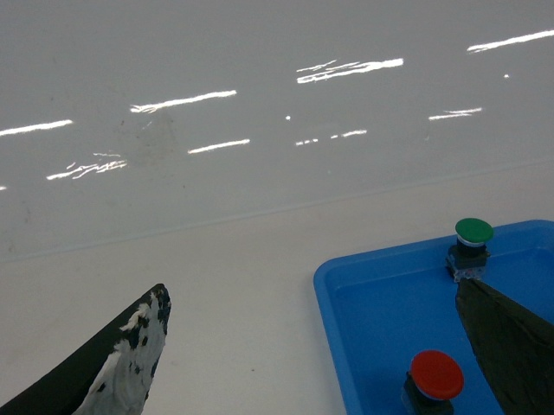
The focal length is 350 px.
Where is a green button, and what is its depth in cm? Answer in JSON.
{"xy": [472, 229], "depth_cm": 38.9}
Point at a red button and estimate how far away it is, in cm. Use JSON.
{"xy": [435, 372], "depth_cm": 26.9}
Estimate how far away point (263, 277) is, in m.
0.484
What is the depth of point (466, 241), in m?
0.388
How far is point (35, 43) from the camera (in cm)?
51.4
